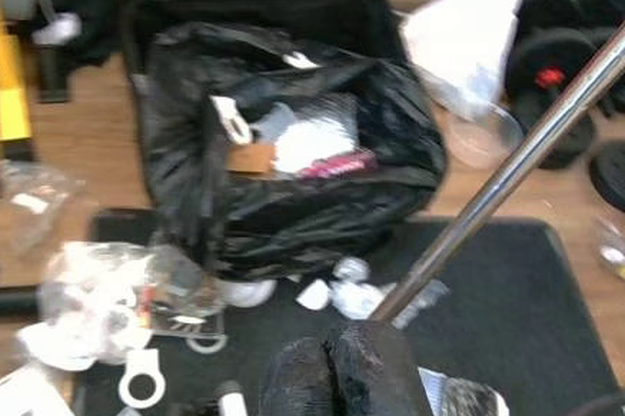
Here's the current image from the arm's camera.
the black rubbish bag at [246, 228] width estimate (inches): 18.9
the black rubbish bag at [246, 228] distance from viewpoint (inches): 34.9
